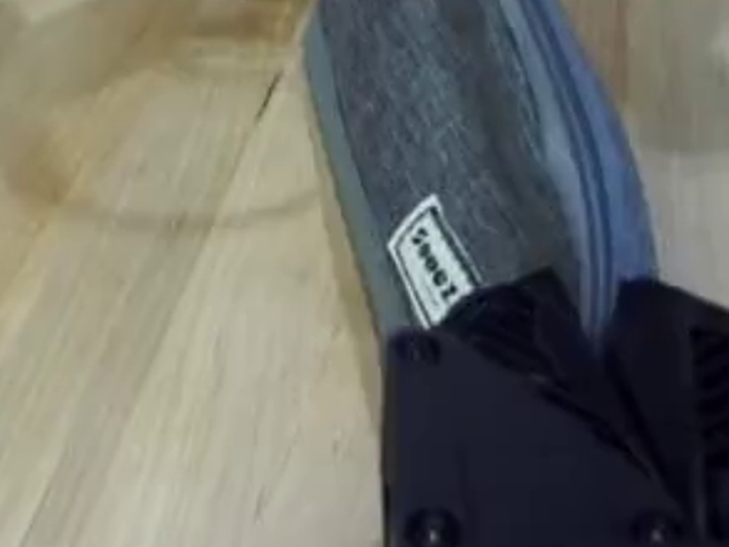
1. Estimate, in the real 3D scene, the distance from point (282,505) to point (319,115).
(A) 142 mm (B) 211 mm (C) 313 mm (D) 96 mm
A
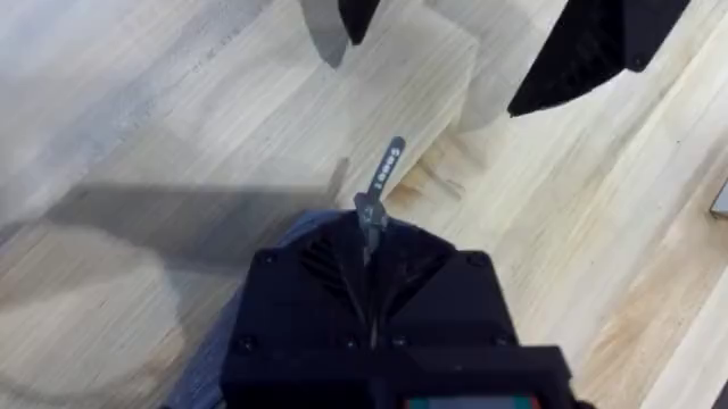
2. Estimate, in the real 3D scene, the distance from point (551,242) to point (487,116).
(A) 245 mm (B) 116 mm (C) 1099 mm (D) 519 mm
B
